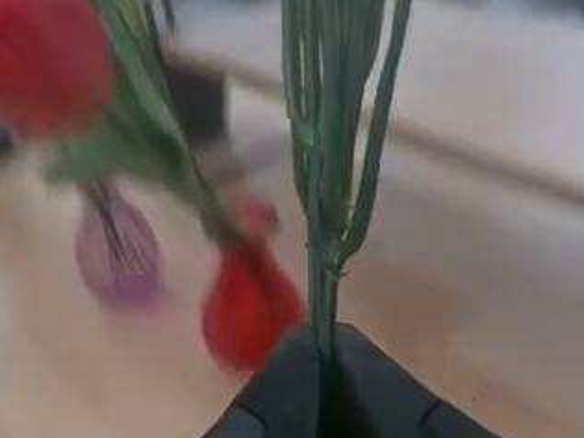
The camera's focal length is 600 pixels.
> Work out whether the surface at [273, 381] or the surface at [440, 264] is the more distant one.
the surface at [440, 264]
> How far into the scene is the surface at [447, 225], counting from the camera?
around 48.6 centimeters
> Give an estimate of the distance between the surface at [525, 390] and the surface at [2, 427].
around 31.3 centimeters
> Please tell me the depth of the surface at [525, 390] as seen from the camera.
around 35.1 centimeters
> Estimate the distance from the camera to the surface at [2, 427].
around 35.1 centimeters
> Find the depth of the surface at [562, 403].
around 34.2 centimeters
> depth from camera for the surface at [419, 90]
around 34.7 centimeters
